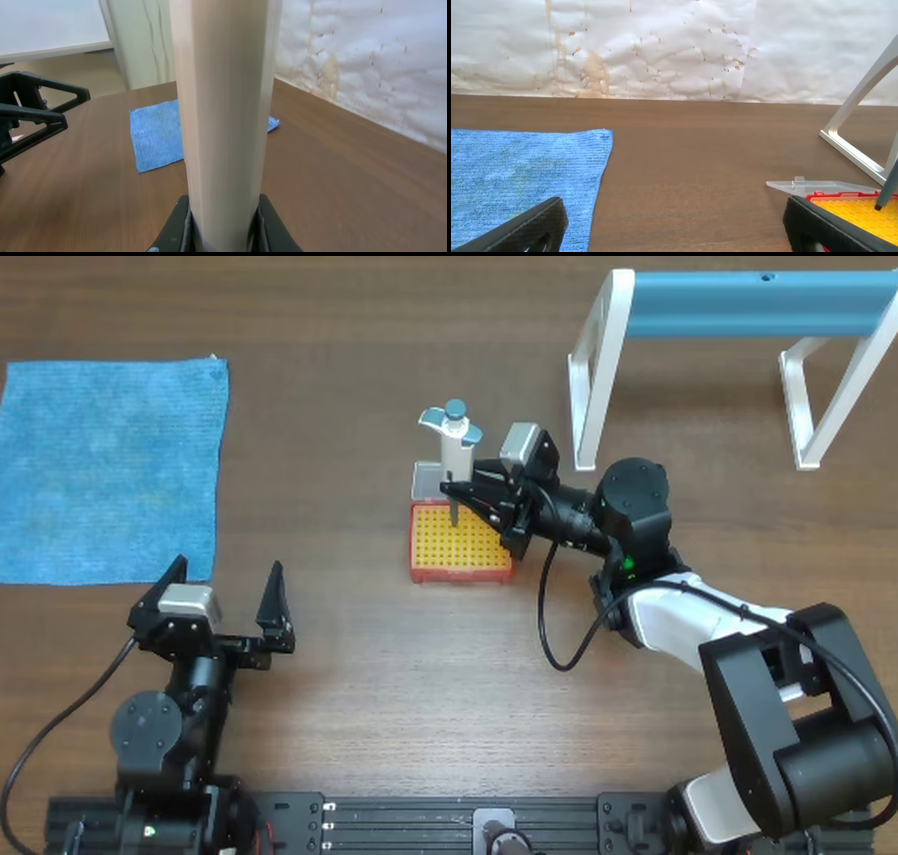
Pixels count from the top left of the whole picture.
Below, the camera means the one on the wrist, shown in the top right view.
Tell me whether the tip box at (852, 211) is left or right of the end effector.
right
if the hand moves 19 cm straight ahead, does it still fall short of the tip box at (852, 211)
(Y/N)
N
